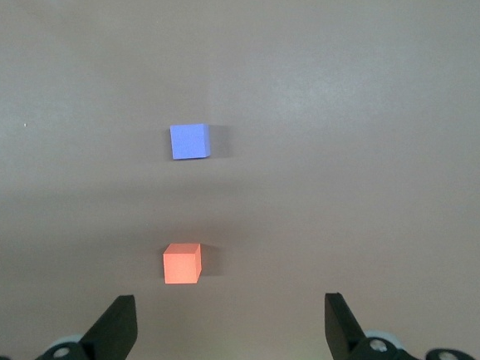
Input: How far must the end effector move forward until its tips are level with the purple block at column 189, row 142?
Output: Approx. 42.2 cm.
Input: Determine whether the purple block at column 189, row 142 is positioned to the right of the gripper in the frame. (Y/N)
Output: N
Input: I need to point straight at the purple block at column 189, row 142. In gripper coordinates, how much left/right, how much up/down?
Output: Left by 9.6 cm / up by 8.3 cm.
